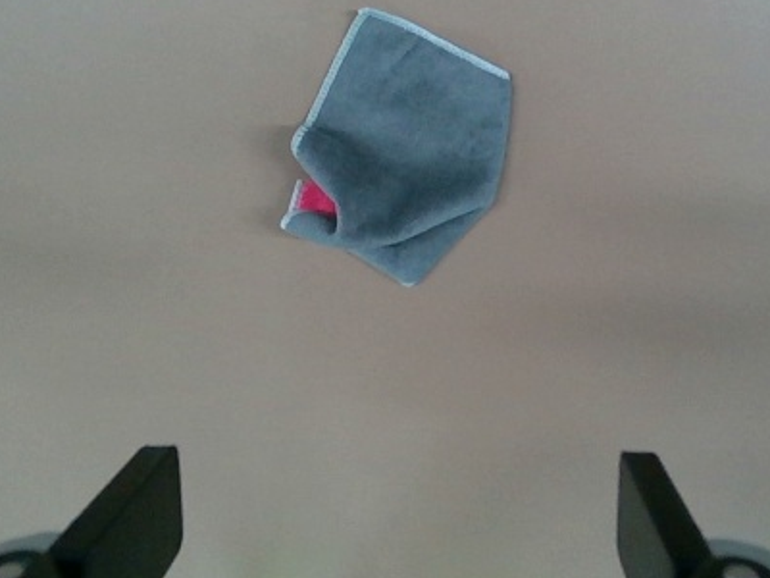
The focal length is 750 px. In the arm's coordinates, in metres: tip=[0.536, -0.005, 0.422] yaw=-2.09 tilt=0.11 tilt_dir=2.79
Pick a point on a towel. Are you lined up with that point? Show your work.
Towel: at (412, 147)
Spot straight below the gripper: (424, 151)
Offset right in the image ≈ -0.009 m
Offset up in the image ≈ 0.003 m
Image right, in the arm's axes = (cos(yaw), sin(yaw)) = (cos(-2.09), sin(-2.09)) = (-0.496, -0.868)
Image up, in the arm's axes = (-sin(yaw), cos(yaw)) = (0.868, -0.496)
Move = offset right × image right + offset up × image up = -0.009 × (-0.496, -0.868) + 0.003 × (0.868, -0.496) = (0.007, 0.006) m
New position = tip + move = (0.536, -0.005) + (0.007, 0.006) = (0.543, 0.001) m
Distance to move = √(0.007² + 0.006²) = 0.009 m
Lined up (within 0.02 m)? 0.009 < 0.02, so yes
